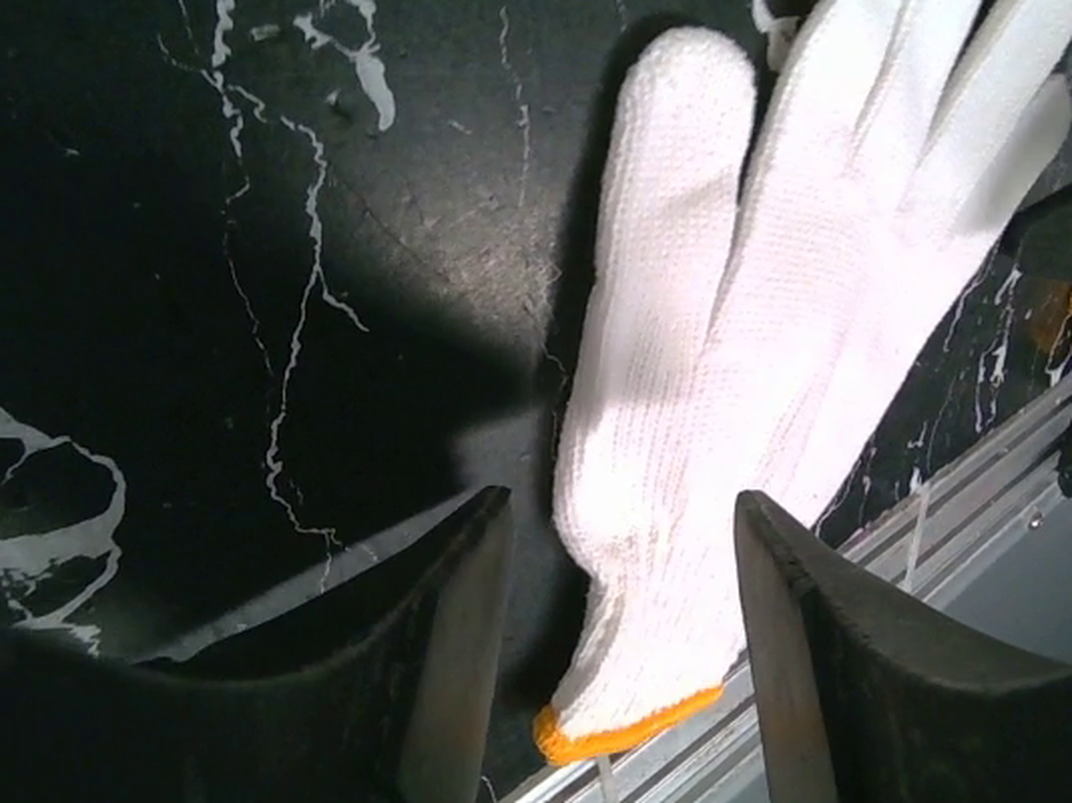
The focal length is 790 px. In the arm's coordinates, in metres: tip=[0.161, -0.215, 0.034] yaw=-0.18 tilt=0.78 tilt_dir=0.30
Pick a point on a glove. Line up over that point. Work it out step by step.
Glove: at (759, 324)
Spot straight below the gripper: (567, 465)
Offset right in the picture ≈ 0.051 m
Offset up in the picture ≈ 0.018 m
Picture right, in the arm's axes = (cos(yaw), sin(yaw)) = (cos(-0.18), sin(-0.18)) = (0.984, -0.179)
Picture up, in the arm's axes = (-sin(yaw), cos(yaw)) = (0.179, 0.984)
Move = offset right × picture right + offset up × picture up = 0.051 × (0.984, -0.179) + 0.018 × (0.179, 0.984) = (0.053, 0.009) m
New position = tip + move = (0.161, -0.215) + (0.053, 0.009) = (0.214, -0.206) m
Length of the move = √(0.053² + 0.009²) = 0.054 m
Lined up already (within 0.02 m)? 0.054 ≥ 0.02, so no
